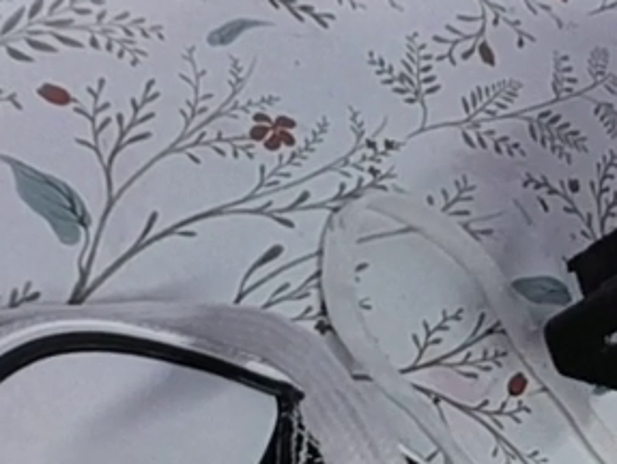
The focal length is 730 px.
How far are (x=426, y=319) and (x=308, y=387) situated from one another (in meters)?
0.06

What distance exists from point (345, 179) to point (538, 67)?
0.11 m

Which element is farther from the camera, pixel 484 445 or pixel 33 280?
pixel 484 445

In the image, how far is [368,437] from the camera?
137 mm

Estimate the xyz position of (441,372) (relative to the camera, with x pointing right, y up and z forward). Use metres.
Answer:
(0.035, -0.037, 0.189)

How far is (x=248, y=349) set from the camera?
0.15 metres

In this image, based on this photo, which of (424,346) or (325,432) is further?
(424,346)

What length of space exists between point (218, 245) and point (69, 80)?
63 mm

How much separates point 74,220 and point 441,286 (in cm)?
10.1

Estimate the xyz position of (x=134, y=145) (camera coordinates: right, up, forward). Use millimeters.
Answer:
(-46, 23, 190)

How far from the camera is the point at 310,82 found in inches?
8.83

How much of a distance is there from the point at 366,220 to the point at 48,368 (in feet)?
0.36

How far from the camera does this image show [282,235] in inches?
7.60

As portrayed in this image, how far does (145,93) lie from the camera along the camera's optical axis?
0.20 m

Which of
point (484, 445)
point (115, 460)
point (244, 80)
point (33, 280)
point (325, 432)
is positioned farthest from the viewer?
point (244, 80)

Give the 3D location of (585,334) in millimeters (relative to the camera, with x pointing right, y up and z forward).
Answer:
(66, -24, 164)

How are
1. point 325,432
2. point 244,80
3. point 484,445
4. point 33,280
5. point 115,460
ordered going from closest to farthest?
point 115,460
point 325,432
point 33,280
point 484,445
point 244,80

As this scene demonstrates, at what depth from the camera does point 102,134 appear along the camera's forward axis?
189mm

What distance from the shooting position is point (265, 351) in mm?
153

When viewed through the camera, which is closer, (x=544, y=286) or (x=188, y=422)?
(x=188, y=422)

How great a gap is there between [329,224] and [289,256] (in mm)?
16

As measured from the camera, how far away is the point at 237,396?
131mm

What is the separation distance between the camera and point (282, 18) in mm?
234
